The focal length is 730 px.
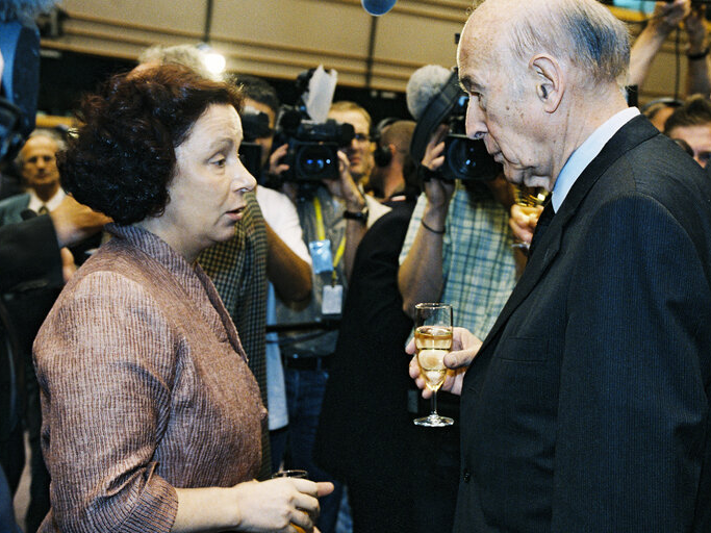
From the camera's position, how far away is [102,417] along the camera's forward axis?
3.78ft

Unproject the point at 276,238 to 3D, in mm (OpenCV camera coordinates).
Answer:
(-261, -91, 2412)

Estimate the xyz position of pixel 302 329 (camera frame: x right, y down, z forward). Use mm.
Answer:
(-194, 230, 2675)

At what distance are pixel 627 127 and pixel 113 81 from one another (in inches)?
38.5

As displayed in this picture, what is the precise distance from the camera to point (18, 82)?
831mm

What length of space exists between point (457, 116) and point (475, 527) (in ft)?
4.20

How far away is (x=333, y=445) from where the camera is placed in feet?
7.91

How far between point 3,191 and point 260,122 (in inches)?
140

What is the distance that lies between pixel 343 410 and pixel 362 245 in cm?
55

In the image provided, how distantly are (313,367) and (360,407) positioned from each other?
41 cm

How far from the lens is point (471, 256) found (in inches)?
88.1

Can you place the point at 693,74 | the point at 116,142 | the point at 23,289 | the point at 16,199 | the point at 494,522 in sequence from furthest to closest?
1. the point at 16,199
2. the point at 693,74
3. the point at 23,289
4. the point at 116,142
5. the point at 494,522

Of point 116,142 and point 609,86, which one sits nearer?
point 609,86

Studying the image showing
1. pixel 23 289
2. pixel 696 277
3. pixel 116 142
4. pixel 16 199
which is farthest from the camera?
pixel 16 199

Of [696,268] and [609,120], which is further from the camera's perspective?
[609,120]

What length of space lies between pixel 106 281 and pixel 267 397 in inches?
41.9

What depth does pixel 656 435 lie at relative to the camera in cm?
95

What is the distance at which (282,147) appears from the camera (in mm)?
2629

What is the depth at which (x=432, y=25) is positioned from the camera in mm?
3442

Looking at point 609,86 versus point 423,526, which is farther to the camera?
point 423,526

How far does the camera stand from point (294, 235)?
8.67ft

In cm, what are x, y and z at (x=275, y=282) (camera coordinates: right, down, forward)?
(-27, 5, 249)

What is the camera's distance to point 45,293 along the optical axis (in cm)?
226
